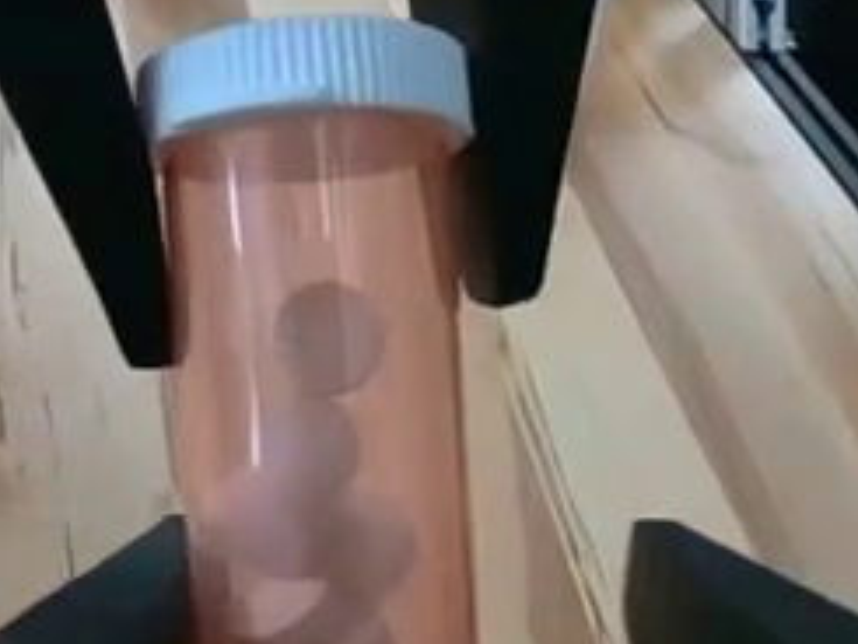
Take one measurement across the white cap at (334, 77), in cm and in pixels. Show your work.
Physical span: about 2.7 cm
Edge pixels: (141, 79), (463, 76)
Apparent span = sqrt((463 - 141)^2 + (79 - 76)^2) = 322 px
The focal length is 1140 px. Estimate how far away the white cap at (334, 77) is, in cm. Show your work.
Depth = focal length * physical span / apparent span = 1140 * 2.7 / 322 = 9.6 cm
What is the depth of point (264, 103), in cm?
8.9
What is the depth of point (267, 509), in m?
0.090
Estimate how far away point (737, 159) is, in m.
0.370
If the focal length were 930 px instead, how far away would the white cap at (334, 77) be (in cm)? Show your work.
Depth = focal length * physical span / apparent span = 930 * 2.7 / 322 = 7.8 cm
